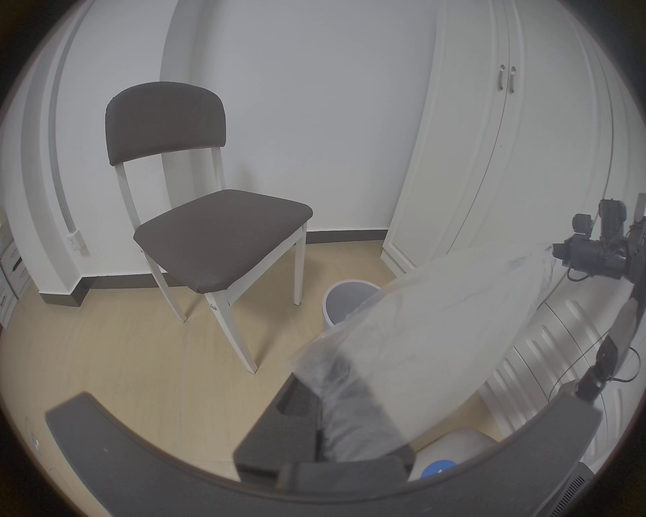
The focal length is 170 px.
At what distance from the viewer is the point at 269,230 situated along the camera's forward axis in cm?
35.7

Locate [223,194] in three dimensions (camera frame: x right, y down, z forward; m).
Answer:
(-0.333, -0.216, 0.517)

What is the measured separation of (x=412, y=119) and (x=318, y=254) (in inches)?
40.10

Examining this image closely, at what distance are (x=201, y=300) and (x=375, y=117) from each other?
1.26m

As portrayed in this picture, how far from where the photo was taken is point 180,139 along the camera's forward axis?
335 millimetres

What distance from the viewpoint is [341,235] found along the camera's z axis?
1.18 m

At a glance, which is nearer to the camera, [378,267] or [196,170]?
[196,170]

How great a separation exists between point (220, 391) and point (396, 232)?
3.499 feet

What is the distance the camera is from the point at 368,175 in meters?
0.96

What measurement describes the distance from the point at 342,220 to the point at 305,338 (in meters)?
0.76

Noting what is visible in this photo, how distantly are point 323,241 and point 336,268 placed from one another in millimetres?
265

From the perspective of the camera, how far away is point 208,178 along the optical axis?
716mm

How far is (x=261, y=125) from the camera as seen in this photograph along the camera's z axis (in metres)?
0.65

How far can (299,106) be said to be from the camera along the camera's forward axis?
25.32 inches

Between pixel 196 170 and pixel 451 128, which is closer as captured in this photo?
pixel 451 128

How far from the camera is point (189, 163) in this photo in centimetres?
61.6

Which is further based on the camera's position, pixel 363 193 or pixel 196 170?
pixel 363 193

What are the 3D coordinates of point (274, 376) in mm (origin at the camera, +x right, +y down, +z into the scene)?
(-157, 387, 495)

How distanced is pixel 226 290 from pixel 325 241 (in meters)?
0.93

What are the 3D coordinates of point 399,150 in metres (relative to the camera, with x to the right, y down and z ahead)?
(0.472, -0.662, 0.905)

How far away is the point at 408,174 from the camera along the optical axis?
785 mm

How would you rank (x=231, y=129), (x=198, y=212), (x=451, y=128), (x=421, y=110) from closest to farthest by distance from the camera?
(x=198, y=212) < (x=451, y=128) < (x=231, y=129) < (x=421, y=110)

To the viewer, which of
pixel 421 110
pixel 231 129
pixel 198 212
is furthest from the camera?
pixel 421 110
